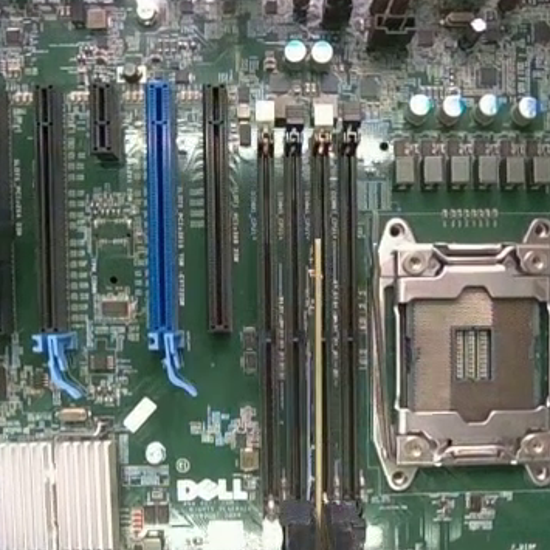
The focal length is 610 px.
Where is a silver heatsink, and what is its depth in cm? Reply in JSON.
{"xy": [55, 488], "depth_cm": 22.4}
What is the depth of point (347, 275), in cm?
23.0
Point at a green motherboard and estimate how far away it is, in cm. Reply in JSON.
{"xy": [206, 470], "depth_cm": 23.3}
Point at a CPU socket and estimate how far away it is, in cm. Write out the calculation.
Pixel: (471, 318)
Edges: (469, 246), (472, 466)
Size in the image = sqrt((472 - 469)^2 + (466 - 246)^2) = 220 px
True size ≈ 8.3 cm
Depth = focal length * true size / size in the image = 610 * 8.3 / 220 = 23.0 cm
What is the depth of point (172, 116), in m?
0.23
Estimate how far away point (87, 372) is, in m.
0.23
